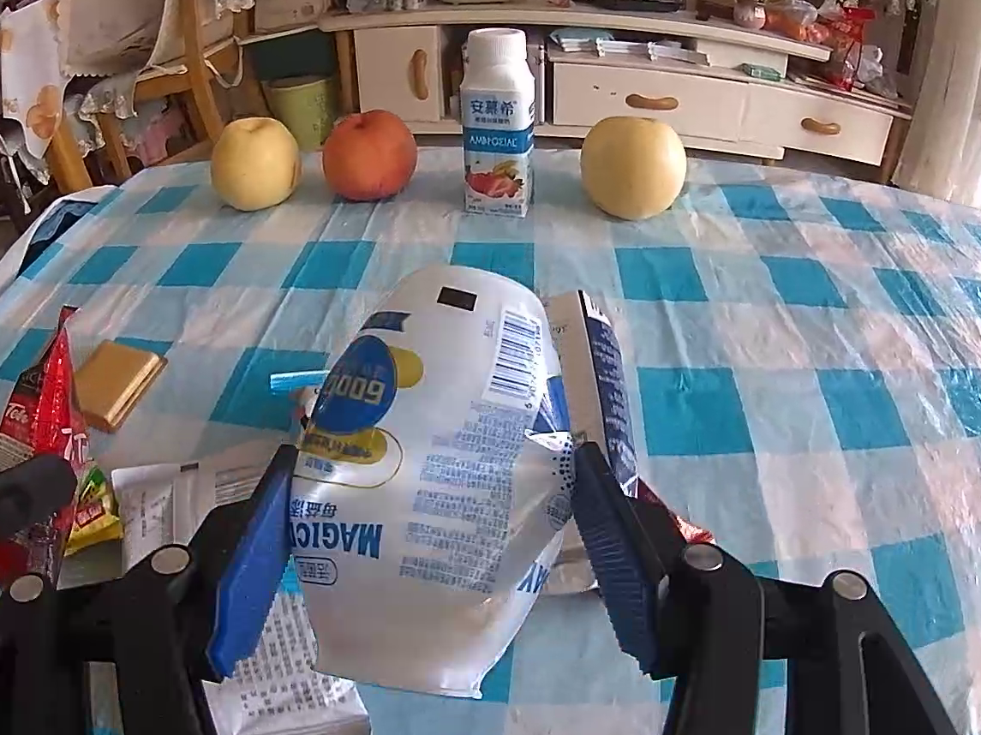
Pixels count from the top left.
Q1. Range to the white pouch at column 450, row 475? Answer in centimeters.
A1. Around 10.2 cm

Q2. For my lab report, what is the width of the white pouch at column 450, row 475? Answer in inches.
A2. Around 2.3 in

